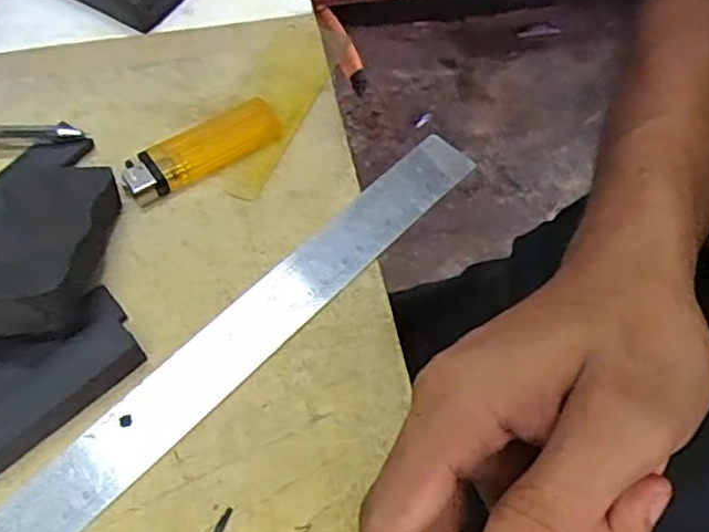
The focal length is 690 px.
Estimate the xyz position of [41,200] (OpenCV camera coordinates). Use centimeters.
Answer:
(-14.1, -2.9, 31.3)

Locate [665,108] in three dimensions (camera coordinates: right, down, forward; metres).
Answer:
(0.117, -0.059, 0.259)

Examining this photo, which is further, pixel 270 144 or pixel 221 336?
pixel 270 144

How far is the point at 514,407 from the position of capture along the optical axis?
18.4 cm

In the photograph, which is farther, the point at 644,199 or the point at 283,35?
the point at 283,35

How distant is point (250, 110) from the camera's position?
1.153ft

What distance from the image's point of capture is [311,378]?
28.5 centimetres

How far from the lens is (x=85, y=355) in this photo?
27.9 centimetres

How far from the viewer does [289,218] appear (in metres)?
0.329

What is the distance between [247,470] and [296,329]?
0.062 meters

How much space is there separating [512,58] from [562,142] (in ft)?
0.808

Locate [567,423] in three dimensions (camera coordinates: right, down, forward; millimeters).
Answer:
(55, 40, 177)

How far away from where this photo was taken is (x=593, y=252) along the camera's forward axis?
8.62 inches

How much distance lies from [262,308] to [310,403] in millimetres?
50

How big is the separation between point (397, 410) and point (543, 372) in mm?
106

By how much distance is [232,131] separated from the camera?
0.343 metres

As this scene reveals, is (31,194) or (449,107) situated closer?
(31,194)

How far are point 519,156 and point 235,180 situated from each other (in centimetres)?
97.2

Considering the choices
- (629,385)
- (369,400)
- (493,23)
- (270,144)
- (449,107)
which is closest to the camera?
(629,385)

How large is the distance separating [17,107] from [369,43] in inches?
45.27

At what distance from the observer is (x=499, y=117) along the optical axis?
127.6cm

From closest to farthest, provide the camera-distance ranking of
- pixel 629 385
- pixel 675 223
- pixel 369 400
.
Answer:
pixel 629 385 → pixel 675 223 → pixel 369 400

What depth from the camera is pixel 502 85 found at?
52.45 inches
